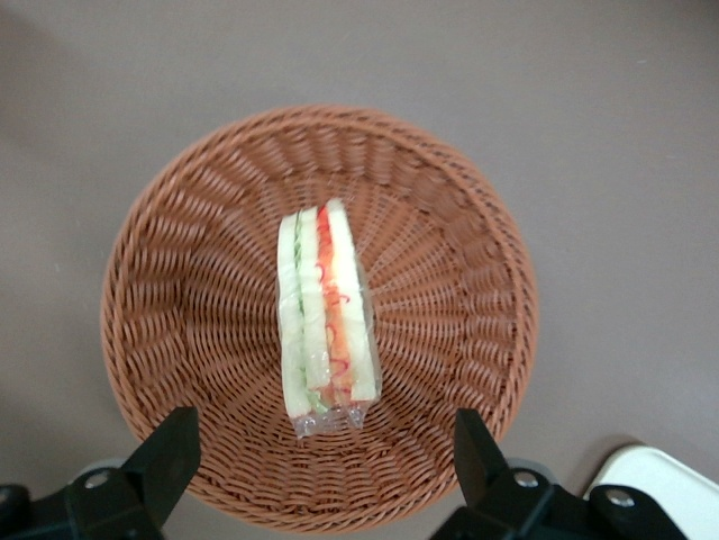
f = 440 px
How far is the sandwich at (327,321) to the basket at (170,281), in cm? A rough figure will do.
15
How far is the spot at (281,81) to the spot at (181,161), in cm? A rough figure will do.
11
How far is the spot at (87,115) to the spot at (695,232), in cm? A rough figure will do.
49
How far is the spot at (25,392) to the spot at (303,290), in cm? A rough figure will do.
27
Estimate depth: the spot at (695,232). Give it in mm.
359
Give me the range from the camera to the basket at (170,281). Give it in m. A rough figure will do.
0.32
